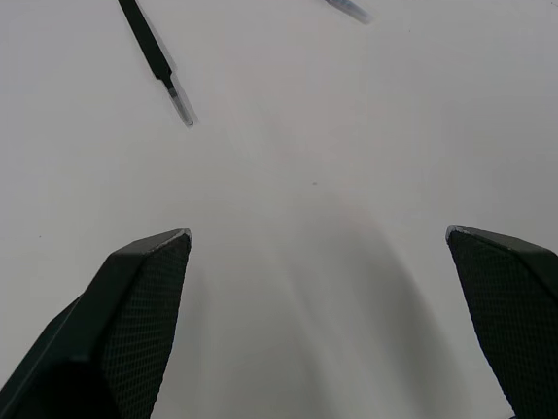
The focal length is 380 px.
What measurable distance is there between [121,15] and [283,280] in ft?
0.603

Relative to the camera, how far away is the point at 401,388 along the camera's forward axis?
0.403 ft

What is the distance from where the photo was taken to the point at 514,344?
72 mm

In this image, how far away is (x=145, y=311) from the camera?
2.77 inches

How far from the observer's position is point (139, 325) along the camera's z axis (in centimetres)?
6.8

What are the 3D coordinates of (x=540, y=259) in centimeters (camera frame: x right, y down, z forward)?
(4.8, 0.9, 6.9)

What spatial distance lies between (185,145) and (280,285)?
7.8 cm

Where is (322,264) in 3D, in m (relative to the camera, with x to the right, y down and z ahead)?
(0.016, 0.021, 0.143)

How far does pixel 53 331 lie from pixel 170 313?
2.8 cm

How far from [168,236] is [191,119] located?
102 mm

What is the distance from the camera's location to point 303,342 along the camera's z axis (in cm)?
13.3

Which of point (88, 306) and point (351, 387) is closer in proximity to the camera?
point (88, 306)

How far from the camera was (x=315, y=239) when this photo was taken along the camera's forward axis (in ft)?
0.484

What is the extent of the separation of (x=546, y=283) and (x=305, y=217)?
9.5cm

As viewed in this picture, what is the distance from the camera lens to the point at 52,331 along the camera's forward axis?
62mm

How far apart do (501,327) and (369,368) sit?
0.060 m

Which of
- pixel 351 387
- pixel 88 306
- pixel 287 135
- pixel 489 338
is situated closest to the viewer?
pixel 88 306

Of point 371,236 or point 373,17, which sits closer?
point 371,236

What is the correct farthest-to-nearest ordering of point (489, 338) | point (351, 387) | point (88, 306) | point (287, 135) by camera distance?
1. point (287, 135)
2. point (351, 387)
3. point (489, 338)
4. point (88, 306)

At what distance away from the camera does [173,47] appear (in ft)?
0.663

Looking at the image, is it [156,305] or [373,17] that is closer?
[156,305]

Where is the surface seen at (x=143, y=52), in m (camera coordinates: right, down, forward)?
(-0.072, -0.083, 0.204)

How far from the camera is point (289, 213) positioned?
0.153 m
